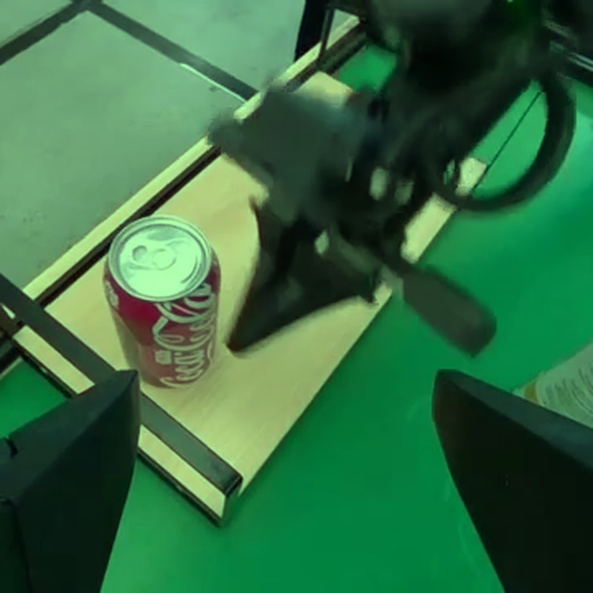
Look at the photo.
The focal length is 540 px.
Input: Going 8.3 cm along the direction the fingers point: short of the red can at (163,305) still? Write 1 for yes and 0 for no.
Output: 1
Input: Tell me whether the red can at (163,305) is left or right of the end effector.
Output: left
